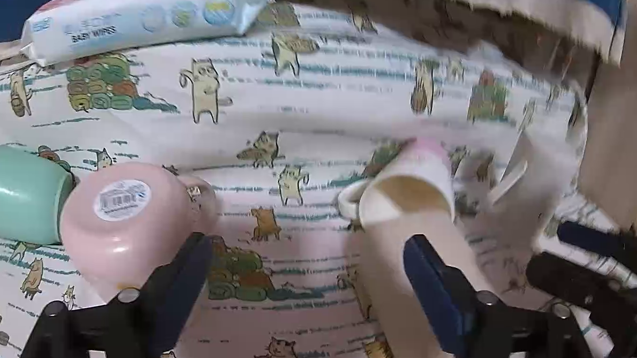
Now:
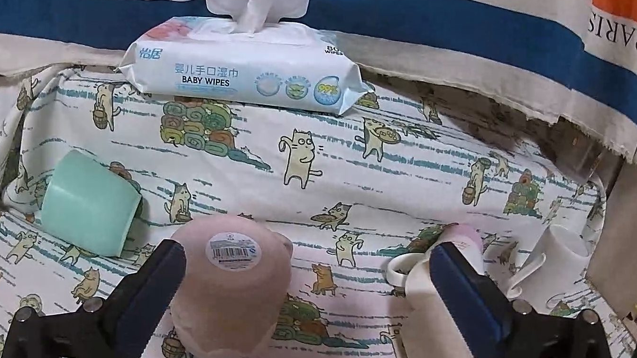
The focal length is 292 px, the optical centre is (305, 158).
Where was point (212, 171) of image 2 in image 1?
[124, 127]
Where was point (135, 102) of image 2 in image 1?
[43, 79]
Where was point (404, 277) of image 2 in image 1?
[357, 205]
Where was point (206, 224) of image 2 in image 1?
[101, 177]
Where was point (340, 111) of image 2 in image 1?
[241, 29]
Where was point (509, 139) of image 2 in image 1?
[462, 43]
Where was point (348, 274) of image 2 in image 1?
[294, 214]
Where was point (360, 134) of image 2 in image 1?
[268, 50]
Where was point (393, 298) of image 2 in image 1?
[350, 234]
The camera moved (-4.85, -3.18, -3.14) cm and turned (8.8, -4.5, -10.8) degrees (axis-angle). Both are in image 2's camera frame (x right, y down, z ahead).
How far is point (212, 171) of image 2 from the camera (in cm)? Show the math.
Match in image 1: (124, 127)
Lens distortion: too large to triangulate
Depth ≈ 26.5 cm
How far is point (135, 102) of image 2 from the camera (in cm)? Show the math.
Match in image 1: (43, 79)
Lens distortion: too large to triangulate
Depth ≈ 23.6 cm
